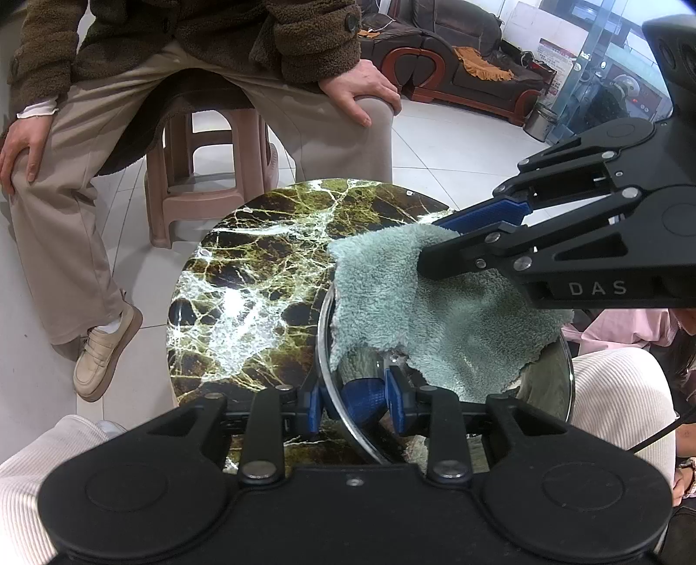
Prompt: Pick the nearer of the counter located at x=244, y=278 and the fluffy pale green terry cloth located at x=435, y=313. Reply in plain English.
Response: Going with the fluffy pale green terry cloth.

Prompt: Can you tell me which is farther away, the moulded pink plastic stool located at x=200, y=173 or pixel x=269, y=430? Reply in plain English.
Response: the moulded pink plastic stool located at x=200, y=173

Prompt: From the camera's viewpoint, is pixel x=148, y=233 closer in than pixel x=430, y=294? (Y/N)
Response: N.

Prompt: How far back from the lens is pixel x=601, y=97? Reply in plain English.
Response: Close to 180.0 centimeters.

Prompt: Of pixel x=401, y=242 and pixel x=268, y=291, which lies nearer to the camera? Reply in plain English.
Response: The closer one is pixel x=401, y=242.

